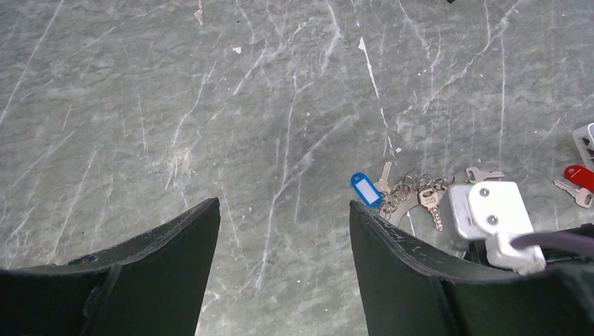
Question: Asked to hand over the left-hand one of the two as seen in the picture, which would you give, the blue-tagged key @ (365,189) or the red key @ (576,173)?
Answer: The blue-tagged key

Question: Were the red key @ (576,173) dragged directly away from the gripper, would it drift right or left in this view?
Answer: Right

